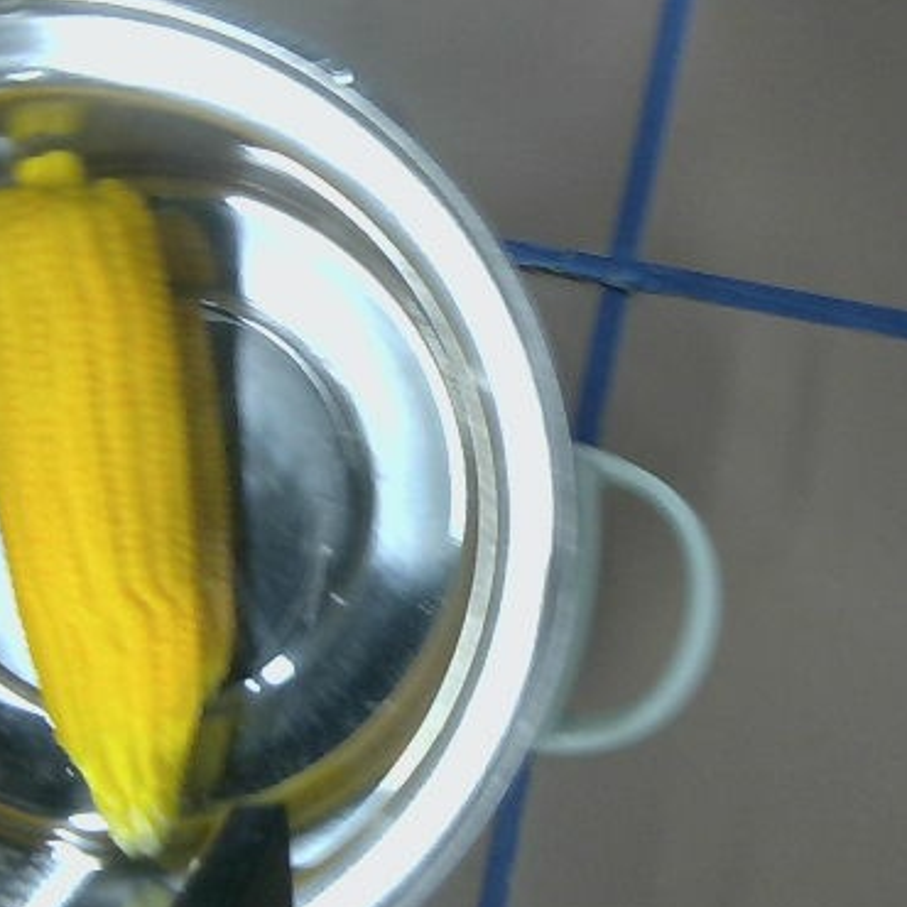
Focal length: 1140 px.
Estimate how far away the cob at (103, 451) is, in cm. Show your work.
Real size ≈ 17.2 cm
Endpoints: (53, 154), (169, 835)
Size in pixels = sqrt((169 - 53)^2 + (835 - 154)^2) = 691 px
Depth = focal length * real size / size in pixels = 1140 * 17.2 / 691 = 28.4 cm
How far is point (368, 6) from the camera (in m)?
0.384
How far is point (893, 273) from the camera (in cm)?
39.7
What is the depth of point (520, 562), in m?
0.257
